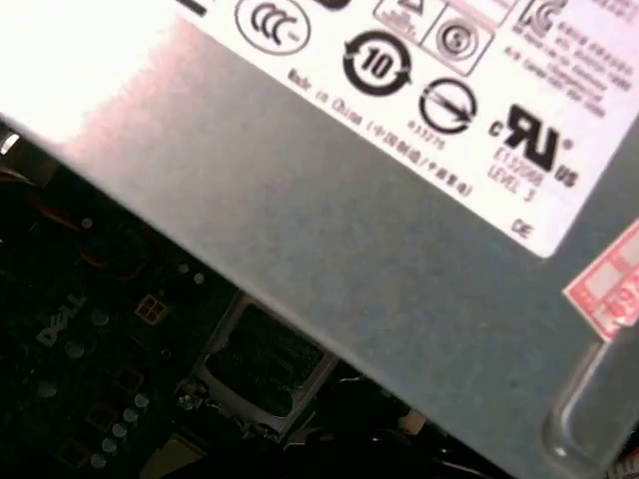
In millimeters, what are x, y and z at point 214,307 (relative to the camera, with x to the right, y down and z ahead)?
(-48, 29, 179)

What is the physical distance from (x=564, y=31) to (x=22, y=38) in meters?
0.055

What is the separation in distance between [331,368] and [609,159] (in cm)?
15.2

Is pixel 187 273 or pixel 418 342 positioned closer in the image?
pixel 418 342

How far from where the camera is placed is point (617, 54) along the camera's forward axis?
0.041m

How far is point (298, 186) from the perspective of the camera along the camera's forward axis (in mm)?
38

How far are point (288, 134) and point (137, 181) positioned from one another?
15 millimetres

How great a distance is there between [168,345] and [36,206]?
0.090m

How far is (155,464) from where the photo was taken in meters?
0.166

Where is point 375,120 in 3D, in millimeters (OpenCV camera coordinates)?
(6, -12, 39)

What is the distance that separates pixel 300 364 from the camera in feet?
0.582

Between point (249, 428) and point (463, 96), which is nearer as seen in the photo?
point (463, 96)

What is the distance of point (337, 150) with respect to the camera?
0.128 feet

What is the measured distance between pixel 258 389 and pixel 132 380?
5.4 centimetres

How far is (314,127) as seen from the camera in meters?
0.039

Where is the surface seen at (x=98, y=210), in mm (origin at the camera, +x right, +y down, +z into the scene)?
(-99, -15, 176)

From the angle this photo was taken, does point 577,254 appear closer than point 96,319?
Yes

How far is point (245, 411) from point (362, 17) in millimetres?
168

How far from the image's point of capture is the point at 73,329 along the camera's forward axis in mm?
173

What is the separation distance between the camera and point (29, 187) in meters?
0.105

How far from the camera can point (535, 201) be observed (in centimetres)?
4.0
